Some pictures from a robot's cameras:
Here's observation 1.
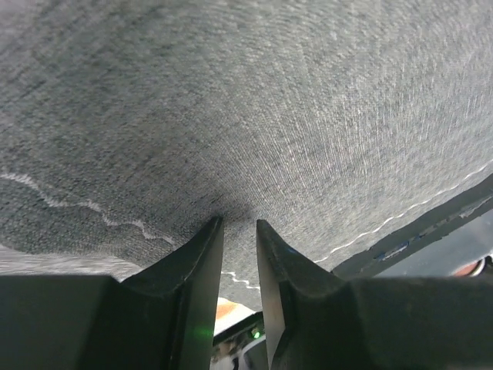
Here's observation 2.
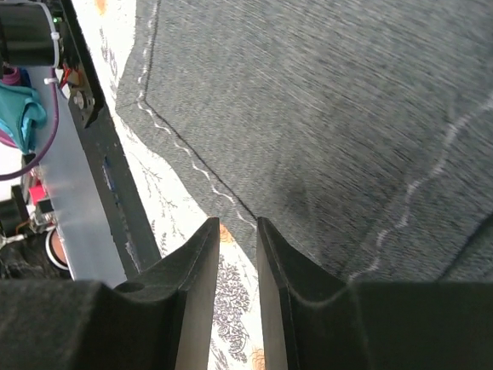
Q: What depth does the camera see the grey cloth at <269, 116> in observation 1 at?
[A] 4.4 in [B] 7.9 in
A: A
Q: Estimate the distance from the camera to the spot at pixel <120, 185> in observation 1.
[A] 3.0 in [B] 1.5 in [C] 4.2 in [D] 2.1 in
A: C
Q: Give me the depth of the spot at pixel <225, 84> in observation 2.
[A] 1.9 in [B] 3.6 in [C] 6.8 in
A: C
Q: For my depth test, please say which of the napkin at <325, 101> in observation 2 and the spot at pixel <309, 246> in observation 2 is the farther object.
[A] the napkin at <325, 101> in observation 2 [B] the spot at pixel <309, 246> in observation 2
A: B
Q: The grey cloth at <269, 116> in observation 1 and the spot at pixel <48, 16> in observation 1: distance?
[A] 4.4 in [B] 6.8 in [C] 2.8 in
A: C
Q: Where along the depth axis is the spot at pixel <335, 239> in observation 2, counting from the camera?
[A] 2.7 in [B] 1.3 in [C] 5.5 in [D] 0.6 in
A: C
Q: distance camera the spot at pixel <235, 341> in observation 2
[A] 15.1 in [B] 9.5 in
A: B
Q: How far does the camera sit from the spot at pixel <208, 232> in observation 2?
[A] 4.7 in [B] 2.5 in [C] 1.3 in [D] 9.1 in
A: A
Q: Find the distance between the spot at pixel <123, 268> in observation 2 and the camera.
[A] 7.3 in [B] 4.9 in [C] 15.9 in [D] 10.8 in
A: C
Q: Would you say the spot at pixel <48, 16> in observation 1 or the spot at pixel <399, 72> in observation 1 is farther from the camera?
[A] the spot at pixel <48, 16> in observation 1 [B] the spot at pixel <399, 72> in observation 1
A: B
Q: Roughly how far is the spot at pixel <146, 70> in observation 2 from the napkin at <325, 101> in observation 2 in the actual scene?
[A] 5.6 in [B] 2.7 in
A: A
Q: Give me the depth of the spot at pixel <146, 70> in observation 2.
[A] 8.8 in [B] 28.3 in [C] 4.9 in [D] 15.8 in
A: A
